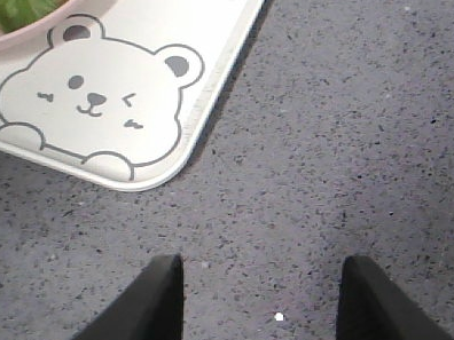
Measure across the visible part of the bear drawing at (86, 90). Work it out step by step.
Real span ~ 10.4 cm
Edges: (20, 70), (178, 118)
Apparent span = sqrt((178 - 20)**2 + (118 - 70)**2) = 165 px
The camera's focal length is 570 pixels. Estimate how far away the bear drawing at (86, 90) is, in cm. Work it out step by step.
Depth = focal length * real span / apparent span = 570 * 10.4 / 165 = 35.9 cm
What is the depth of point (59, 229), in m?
0.303
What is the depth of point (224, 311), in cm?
28.5
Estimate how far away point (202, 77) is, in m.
0.356
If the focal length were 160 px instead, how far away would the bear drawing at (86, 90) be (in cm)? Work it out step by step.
Depth = focal length * real span / apparent span = 160 * 10.4 / 165 = 10.1 cm
